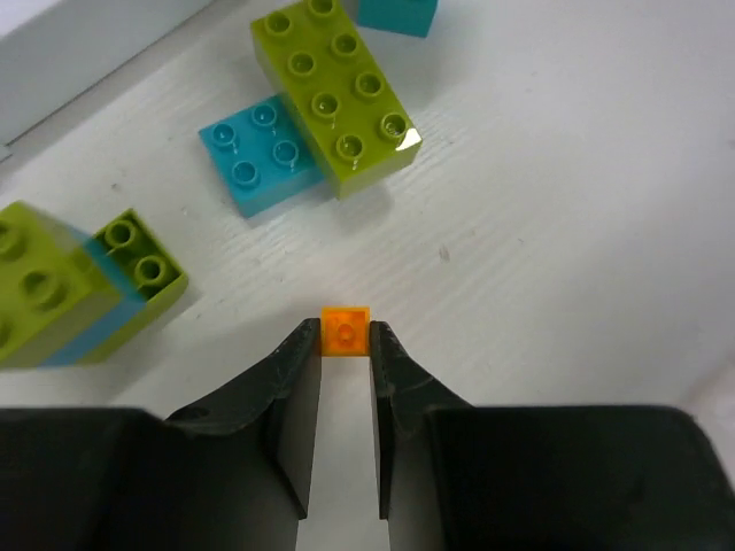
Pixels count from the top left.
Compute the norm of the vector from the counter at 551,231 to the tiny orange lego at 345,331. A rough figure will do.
10cm
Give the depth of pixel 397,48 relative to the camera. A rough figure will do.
19cm
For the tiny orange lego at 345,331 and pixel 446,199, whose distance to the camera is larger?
pixel 446,199
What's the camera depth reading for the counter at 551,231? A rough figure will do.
19cm
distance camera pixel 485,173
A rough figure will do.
19cm
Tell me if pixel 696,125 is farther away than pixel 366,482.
yep
